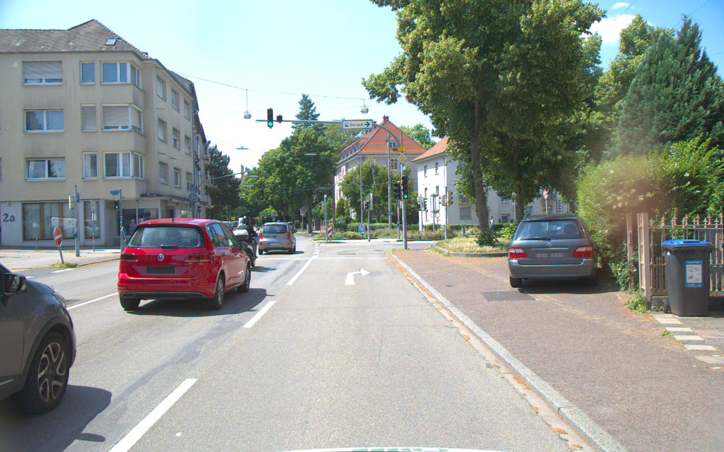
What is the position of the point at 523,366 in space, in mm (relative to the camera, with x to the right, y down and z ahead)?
(1644, 1459, 6451)

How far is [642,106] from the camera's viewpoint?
15.8m

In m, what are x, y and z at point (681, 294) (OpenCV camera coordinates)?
(4.59, 1.01, 8.92)

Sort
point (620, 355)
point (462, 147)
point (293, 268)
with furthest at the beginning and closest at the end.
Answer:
point (462, 147) → point (293, 268) → point (620, 355)

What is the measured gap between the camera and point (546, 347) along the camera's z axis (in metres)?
7.16

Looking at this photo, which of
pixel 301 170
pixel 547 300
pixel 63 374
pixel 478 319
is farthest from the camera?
pixel 301 170

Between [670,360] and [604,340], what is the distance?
125 centimetres

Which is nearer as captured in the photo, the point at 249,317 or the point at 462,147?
the point at 249,317

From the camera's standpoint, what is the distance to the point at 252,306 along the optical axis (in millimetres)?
11447

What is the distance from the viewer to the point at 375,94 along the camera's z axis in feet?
79.2

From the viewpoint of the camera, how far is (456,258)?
2170 cm

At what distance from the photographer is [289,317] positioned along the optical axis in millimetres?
10015

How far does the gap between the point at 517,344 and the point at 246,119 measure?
3619 centimetres

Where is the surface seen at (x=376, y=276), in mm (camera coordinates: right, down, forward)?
(256, 1477, 17392)

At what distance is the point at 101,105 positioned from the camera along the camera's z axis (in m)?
39.6

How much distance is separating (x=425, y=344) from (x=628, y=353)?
2.40 m

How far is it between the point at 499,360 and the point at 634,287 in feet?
19.6

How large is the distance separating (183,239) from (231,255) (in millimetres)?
1254

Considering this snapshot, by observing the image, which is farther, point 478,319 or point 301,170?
point 301,170

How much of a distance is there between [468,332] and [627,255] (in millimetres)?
5098

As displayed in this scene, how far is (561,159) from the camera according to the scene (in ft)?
94.6

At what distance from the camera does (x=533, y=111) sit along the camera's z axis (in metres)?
22.4

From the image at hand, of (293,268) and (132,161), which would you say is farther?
(132,161)
